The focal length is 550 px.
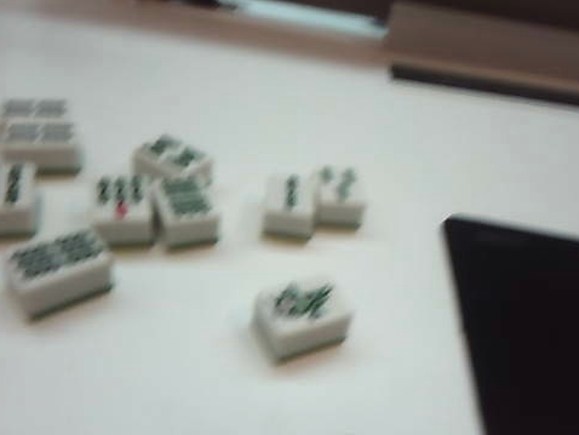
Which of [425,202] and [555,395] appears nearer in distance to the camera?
[555,395]

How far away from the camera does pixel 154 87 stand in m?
0.507

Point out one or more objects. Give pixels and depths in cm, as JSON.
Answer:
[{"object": "mat", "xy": [559, 315], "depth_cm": 32.9}]

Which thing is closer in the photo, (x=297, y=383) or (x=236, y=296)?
(x=297, y=383)

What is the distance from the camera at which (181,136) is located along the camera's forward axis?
1.462ft

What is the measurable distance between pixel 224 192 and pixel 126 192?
0.244ft

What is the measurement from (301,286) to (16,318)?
0.460ft

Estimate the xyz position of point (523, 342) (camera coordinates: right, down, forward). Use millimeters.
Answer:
(135, 72, 307)

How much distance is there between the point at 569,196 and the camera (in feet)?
1.501

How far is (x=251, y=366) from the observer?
0.272 m

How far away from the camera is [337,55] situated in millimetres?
647

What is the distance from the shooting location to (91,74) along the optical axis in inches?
20.07

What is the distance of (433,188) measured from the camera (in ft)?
1.431

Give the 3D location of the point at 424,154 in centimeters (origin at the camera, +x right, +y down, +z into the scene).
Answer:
(11.9, -5.6, 48.1)

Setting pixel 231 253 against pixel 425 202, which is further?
pixel 425 202

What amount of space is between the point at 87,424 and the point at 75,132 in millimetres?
212

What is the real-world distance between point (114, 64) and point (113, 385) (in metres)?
0.364

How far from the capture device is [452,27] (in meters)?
0.658
